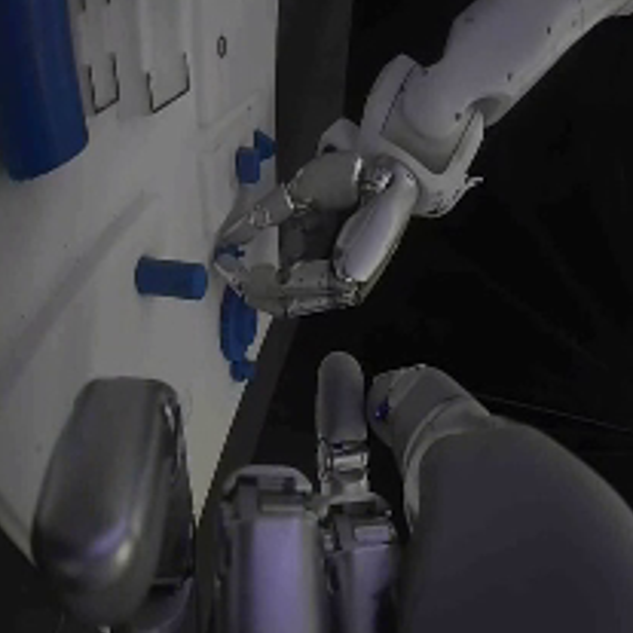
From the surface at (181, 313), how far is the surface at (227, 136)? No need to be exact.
11 centimeters
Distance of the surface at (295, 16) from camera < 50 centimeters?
Yes
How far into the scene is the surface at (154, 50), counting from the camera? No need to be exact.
19 centimeters
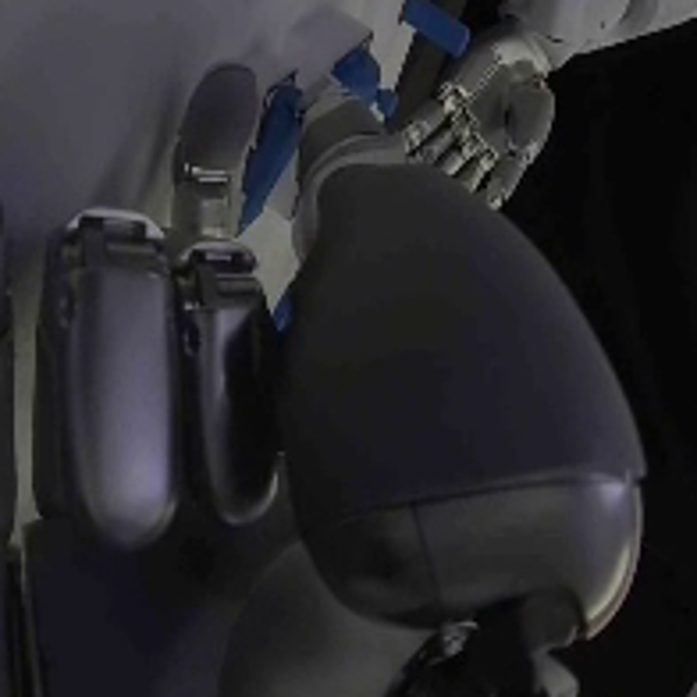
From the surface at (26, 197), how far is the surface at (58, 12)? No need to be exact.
3 centimeters
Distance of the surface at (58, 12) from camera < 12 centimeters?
Yes
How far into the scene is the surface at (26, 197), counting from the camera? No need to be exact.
8 centimeters
